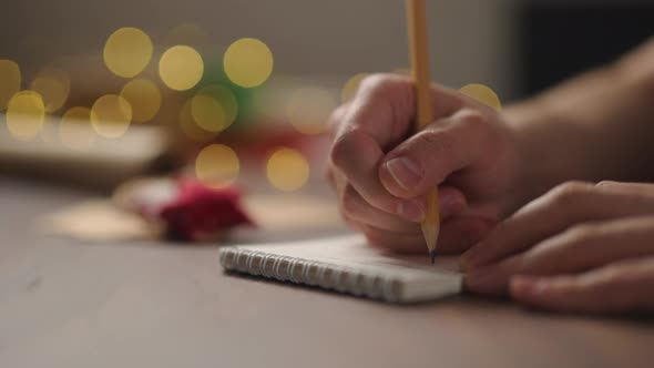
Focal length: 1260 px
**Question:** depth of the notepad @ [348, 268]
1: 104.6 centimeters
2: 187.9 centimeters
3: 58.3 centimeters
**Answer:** 3

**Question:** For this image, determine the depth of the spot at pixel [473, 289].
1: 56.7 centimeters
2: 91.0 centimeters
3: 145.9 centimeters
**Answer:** 1

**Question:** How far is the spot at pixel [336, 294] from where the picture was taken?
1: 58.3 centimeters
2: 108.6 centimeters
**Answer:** 1

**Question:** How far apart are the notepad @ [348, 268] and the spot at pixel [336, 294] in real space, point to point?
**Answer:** 1.3 centimeters

